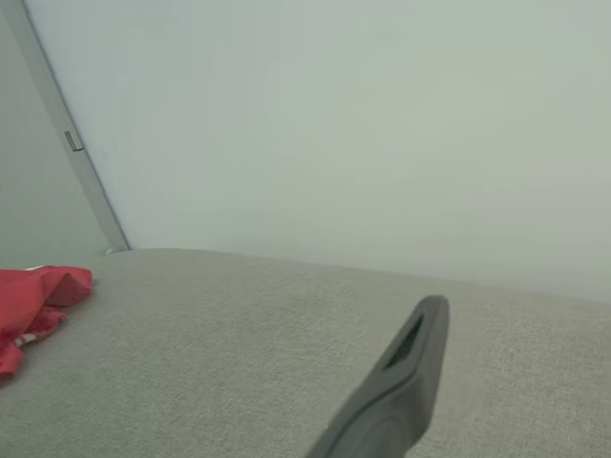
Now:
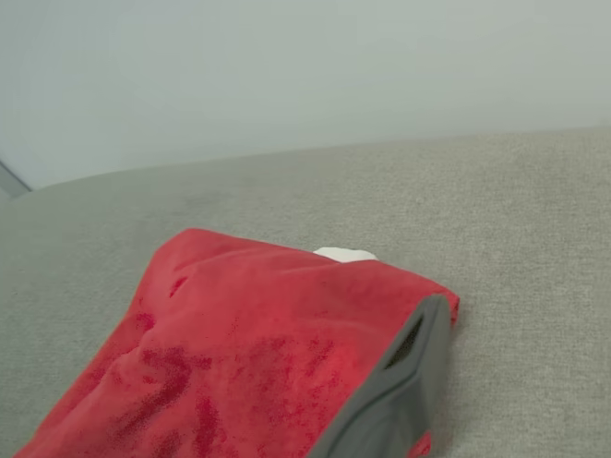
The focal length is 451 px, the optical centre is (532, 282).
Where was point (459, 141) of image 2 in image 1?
[549, 301]
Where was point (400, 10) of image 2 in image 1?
[515, 179]
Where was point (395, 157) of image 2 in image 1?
[490, 303]
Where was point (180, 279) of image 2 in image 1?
moved
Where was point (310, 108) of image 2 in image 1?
[410, 237]
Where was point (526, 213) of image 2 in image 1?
out of view
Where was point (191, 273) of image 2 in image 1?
moved
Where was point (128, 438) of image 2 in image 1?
out of view
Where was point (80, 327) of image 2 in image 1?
[170, 399]
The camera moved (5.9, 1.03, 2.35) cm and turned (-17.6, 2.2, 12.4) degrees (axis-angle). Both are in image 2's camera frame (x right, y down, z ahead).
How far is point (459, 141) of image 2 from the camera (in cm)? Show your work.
Same point in image 1: (549, 301)
Lens distortion: small
Corrected for the turn = (549, 301) rotated by (17.6, -2.2, -12.4) degrees = (520, 158)
Disparity in x = 520 - 459 = 61 px
Pixels from centre = 520 - 532 = -12 px
Depth = (focal length * move right - pixels from centre * move ahead) / disparity = (451 * 5.9 - (-12) * 2.35) / 61 = (2660.9 - (-28.2)) / 61 = 2689.1 / 61 = 44.1 cm
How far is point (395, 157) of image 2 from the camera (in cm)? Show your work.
Same point in image 1: (490, 303)
Lens distortion: small
Corrected for the turn = (490, 303) rotated by (17.6, -2.2, -12.4) degrees = (461, 174)
Disparity in x = 461 - 395 = 66 px
Pixels from centre = 461 - 532 = -71 px
Depth = (focal length * move right - pixels from centre * move ahead) / disparity = (451 * 5.9 - (-71) * 2.35) / 66 = (2660.9 - (-166.85)) / 66 = 2827.75 / 66 = 42.8 cm
